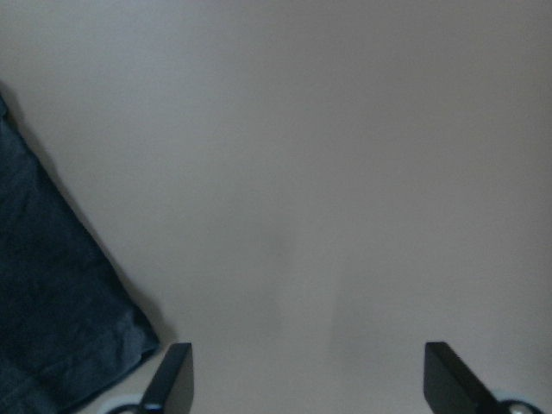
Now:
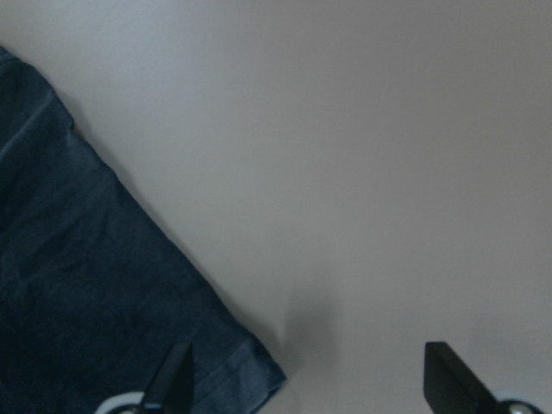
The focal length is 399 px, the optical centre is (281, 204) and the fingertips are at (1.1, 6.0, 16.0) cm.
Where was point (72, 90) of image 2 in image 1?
[10, 81]
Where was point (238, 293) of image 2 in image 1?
[133, 271]
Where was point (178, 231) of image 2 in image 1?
[90, 215]
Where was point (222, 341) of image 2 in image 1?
[111, 310]
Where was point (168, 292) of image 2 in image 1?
[71, 266]
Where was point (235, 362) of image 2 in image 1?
[121, 328]
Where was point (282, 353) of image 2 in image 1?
[161, 322]
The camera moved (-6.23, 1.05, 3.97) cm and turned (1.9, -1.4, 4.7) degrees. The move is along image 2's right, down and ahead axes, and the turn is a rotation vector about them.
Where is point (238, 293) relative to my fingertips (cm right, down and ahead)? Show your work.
Same point in image 1: (133, 271)
Lens distortion: small
Without the rotation = (133, 271) rotated by (-1.9, 1.4, -4.7) degrees = (150, 296)
Parallax in x = 150 - 238 = -88 px
Pixels from centre = 150 - 281 = -131 px
Depth = (focal length * move right - pixels from centre * move ahead) / parallax = (399 * (-6.23) - (-131) * 3.97) / (-88) = (-2485.77 - (-520.07)) / (-88) = -1965.7 / (-88) = 22.3 cm
Right of the camera = (x - centre x) * depth / focal length = (238 - 281) * 22.3 / 399 = -2.4 cm
Down from the camera = (y - centre y) * depth / focal length = (293 - 204) * 22.3 / 399 = 5.0 cm
From the fingertips = (right, down, depth) - fingertips = (-2.4, 5.0, 22.3) - (1.1, 6.0, 16.0) = (-3.5, -1.0, 6.3) cm
Between the fingers? no
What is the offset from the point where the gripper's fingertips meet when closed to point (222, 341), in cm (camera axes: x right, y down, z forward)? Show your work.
Same point in image 1: (111, 310)
Lens distortion: small
Without the rotation = (111, 310) rotated by (-1.9, 1.4, -4.7) degrees = (131, 336)
Parallax in x = 131 - 222 = -91 px
Pixels from centre = 131 - 281 = -150 px
Depth = (focal length * move right - pixels from centre * move ahead) / parallax = (399 * (-6.23) - (-150) * 3.97) / (-91) = (-2485.77 - (-595.5)) / (-91) = -1890.27 / (-91) = 20.8 cm
Right of the camera = (x - centre x) * depth / focal length = (222 - 281) * 20.8 / 399 = -3.1 cm
Down from the camera = (y - centre y) * depth / focal length = (341 - 204) * 20.8 / 399 = 7.1 cm
From the fingertips = (right, down, depth) - fingertips = (-3.1, 7.1, 20.8) - (1.1, 6.0, 16.0) = (-4.2, 1.1, 4.8) cm
Between the fingers? no
